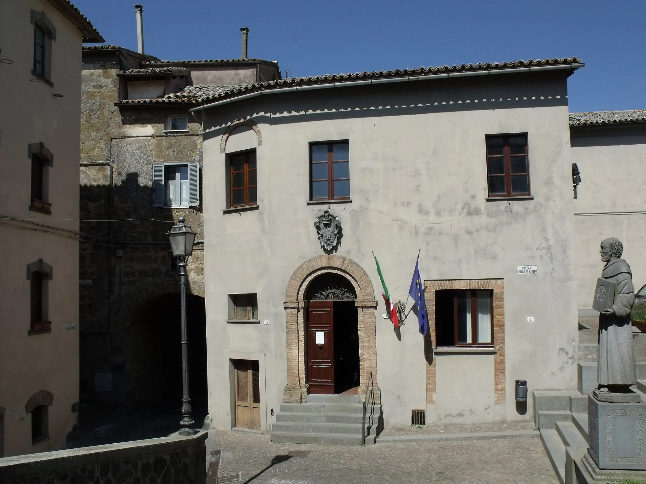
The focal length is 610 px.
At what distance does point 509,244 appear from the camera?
14102 millimetres

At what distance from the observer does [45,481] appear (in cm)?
755

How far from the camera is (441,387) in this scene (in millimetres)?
14109

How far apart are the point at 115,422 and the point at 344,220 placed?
9.93m

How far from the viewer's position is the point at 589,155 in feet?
69.6

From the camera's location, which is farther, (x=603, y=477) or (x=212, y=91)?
(x=212, y=91)

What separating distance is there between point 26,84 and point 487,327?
41.0 feet

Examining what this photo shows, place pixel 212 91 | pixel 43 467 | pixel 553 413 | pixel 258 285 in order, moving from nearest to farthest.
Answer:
pixel 43 467 < pixel 553 413 < pixel 258 285 < pixel 212 91

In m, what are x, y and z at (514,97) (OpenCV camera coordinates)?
(4.47, -3.38, 14.25)

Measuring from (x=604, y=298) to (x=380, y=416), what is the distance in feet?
22.9

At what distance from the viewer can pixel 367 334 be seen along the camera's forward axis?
1454cm

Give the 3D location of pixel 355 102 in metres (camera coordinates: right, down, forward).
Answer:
(0.79, -3.41, 14.90)

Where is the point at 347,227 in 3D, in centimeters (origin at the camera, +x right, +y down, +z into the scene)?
(60, -36, 1481)

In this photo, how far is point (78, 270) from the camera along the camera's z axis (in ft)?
57.1

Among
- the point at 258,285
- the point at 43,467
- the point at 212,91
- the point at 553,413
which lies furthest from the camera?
the point at 212,91

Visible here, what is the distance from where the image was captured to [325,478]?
1148 centimetres

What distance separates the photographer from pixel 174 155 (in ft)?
63.4

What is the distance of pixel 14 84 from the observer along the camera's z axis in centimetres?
1434

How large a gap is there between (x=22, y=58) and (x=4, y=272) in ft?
17.0

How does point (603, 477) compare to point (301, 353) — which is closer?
point (603, 477)

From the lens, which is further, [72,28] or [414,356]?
[72,28]

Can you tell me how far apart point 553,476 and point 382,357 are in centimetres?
476

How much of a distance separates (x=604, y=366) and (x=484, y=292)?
574 centimetres
